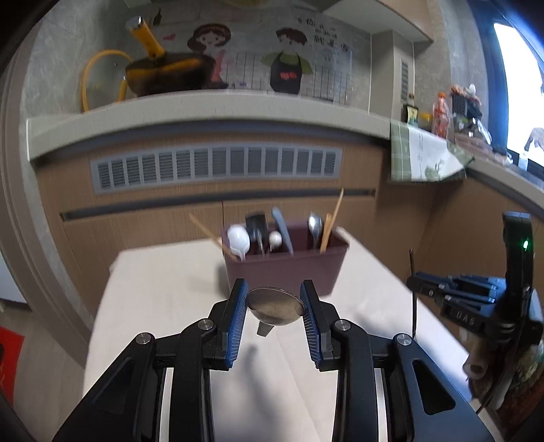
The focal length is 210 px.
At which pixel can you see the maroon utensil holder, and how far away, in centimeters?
(286, 267), 28.7 centimeters

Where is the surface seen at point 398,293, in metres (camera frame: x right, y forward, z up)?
(0.250, 0.351, -0.127)

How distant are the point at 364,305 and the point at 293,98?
0.42 metres

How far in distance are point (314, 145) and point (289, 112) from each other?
0.11 metres

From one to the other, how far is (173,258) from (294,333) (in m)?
0.29

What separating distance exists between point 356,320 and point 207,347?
30.2 cm

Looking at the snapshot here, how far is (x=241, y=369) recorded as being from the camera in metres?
0.22

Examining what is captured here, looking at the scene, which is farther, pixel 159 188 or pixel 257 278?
pixel 159 188

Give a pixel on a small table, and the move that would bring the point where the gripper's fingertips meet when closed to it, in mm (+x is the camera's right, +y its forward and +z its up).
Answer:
(163, 292), offset (-193, 192, -77)

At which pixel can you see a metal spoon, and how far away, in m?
[274,308], 0.106 m

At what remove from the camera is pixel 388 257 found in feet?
2.47

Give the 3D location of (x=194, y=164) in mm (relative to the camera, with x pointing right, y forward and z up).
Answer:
(-159, 391, 134)

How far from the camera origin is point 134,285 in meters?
0.33

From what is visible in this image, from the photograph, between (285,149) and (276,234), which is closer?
(276,234)

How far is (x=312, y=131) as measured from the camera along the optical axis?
0.43 m

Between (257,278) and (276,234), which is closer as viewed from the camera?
(257,278)

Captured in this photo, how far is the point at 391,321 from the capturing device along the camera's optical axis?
0.29 m

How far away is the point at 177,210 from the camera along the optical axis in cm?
42.7

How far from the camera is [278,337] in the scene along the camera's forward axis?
0.27m

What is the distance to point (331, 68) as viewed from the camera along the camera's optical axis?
83.7cm
